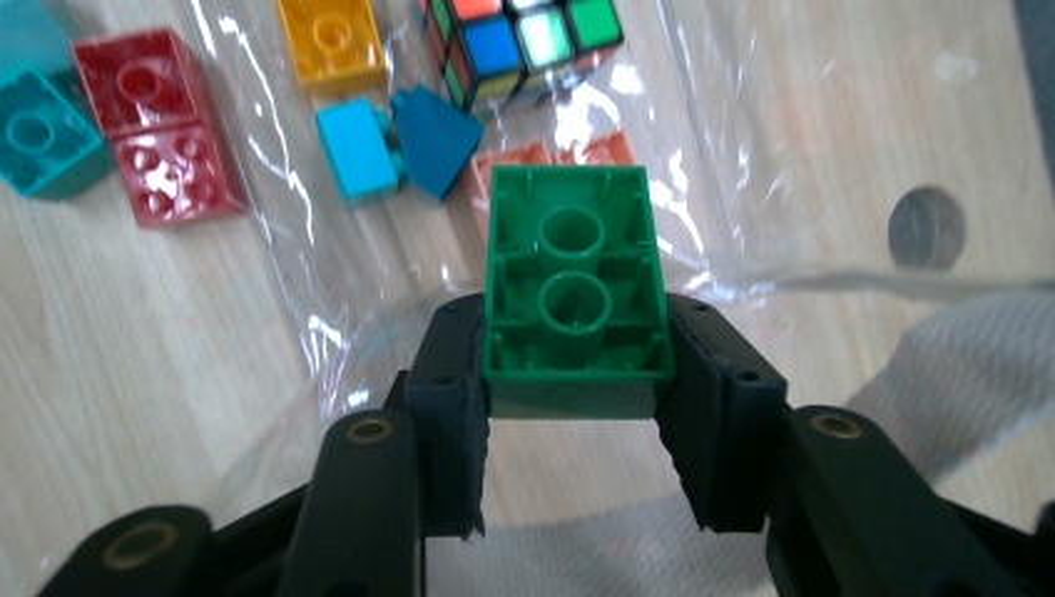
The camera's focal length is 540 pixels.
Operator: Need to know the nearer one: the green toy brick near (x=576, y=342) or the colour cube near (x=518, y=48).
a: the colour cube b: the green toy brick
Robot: b
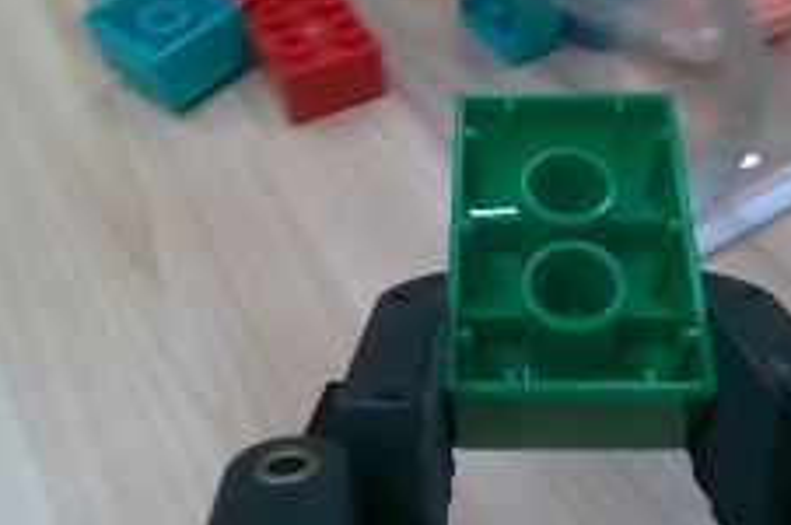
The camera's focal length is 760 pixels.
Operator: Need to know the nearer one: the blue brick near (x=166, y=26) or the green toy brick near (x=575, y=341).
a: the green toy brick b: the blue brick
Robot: a
